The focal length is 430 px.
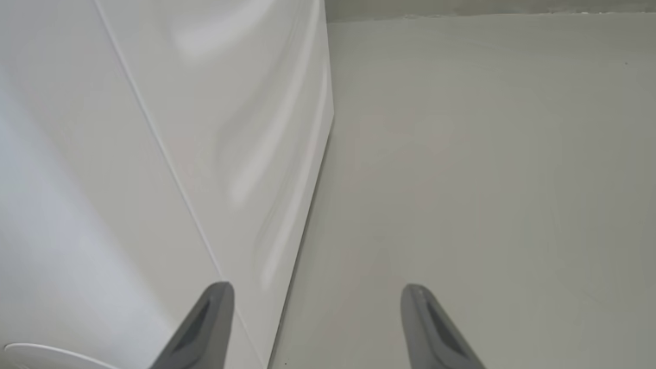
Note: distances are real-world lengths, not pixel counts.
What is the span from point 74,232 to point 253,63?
0.184 m

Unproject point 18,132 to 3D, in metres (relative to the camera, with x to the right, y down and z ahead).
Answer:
(-0.093, -0.016, 0.127)

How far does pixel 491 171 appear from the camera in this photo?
53.0 cm

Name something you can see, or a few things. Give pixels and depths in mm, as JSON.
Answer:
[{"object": "white washing machine", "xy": [10, 131], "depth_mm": 127}]

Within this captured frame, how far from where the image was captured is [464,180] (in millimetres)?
524

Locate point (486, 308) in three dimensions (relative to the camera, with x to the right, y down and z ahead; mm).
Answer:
(143, 112, 375)

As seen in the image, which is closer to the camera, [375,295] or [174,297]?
[174,297]

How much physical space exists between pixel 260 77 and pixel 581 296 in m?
0.329

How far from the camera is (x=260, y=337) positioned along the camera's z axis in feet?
1.042

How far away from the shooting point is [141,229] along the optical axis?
0.173 metres

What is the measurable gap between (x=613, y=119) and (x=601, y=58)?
178mm

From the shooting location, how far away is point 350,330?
0.375 m

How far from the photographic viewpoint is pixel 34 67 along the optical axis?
0.125 m

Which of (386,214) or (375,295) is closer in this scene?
(375,295)

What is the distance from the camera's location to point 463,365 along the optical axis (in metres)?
0.078

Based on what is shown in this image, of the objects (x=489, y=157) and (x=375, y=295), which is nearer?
(x=375, y=295)

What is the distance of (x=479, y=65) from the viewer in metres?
0.741

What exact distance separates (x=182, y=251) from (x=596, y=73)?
2.280 ft
